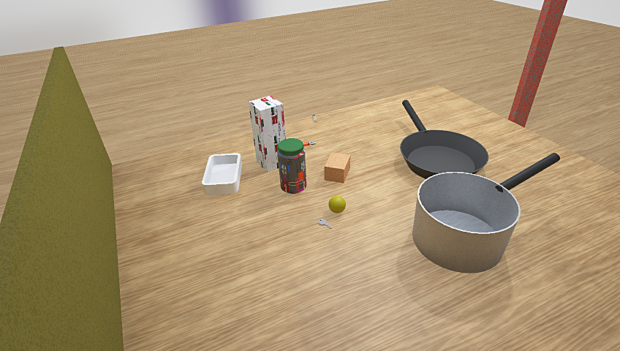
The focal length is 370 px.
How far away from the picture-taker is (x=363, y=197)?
3.209 feet

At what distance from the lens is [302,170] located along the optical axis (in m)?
0.964

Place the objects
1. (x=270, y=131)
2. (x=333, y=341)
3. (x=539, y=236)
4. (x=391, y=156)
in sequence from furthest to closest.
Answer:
1. (x=391, y=156)
2. (x=270, y=131)
3. (x=539, y=236)
4. (x=333, y=341)

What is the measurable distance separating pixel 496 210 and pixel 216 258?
2.077 feet

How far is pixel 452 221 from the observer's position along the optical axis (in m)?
0.888

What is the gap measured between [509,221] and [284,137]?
59.5 centimetres

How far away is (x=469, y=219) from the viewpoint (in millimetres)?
892

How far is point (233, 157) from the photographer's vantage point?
1110mm

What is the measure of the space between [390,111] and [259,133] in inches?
22.41

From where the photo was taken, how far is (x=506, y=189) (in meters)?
0.803

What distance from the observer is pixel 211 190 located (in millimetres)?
998

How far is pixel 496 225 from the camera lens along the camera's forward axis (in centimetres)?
84.7

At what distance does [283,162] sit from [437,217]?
0.398 m

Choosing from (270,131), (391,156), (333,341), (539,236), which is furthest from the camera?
(391,156)

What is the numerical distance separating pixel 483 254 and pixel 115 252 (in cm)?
77.4

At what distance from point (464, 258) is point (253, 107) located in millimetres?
628

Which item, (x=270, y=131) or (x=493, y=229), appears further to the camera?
(x=270, y=131)

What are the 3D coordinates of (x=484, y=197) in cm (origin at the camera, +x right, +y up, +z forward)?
(39.9, -4.9, 85.7)

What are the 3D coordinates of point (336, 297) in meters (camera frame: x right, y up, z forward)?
(0.052, -0.237, 0.731)

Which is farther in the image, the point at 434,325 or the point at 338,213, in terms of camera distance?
the point at 338,213

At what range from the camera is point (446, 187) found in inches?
34.66

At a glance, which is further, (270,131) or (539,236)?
(270,131)

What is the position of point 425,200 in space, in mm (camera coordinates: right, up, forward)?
(272, -59, 879)
